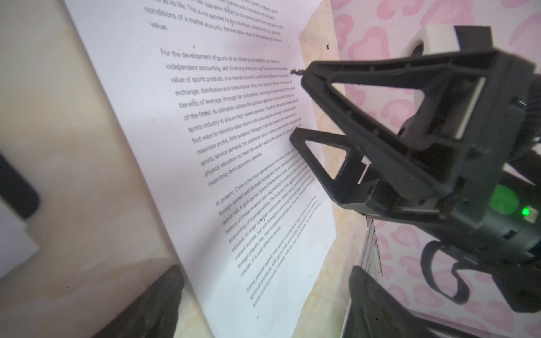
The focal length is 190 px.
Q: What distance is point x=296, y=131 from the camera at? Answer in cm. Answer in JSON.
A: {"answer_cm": 19.3}
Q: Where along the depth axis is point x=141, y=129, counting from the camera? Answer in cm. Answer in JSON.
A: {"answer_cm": 8.9}
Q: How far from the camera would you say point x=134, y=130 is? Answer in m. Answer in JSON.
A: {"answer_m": 0.087}
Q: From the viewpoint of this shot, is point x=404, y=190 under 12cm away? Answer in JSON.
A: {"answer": true}
